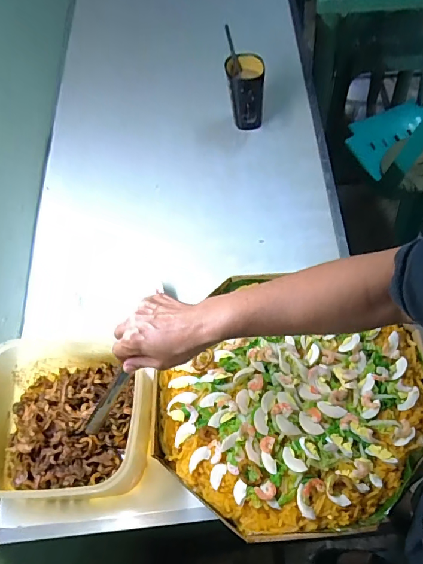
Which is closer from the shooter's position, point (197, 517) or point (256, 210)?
point (197, 517)

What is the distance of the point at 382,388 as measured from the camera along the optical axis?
539mm

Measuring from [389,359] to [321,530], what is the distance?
0.890ft

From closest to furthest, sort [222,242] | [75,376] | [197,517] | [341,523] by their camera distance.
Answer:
[341,523] < [197,517] < [75,376] < [222,242]

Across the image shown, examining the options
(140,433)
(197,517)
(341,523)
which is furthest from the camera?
(140,433)

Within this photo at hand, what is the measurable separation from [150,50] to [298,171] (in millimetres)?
789

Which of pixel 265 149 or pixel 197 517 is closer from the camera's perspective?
pixel 197 517

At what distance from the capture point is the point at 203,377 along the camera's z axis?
592 mm

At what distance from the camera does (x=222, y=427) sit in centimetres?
53.8

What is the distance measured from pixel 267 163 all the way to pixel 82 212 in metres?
0.375

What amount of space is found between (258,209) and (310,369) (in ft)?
1.190

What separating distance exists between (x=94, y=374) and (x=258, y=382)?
0.851ft

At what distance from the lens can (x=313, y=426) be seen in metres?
0.525

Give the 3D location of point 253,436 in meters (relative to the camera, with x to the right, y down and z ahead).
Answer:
(0.058, 0.213, 0.519)

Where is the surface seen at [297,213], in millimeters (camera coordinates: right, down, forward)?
(174, -118, 823)

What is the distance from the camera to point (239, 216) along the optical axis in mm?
820

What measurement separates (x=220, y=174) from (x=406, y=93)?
1.769m

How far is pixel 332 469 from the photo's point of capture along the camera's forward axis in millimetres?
479

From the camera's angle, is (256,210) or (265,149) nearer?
(256,210)

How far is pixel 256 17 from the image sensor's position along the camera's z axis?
4.501ft

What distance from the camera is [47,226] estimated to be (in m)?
0.909

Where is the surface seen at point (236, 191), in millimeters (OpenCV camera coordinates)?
(62, -159, 869)

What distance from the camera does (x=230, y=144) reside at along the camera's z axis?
0.974 metres
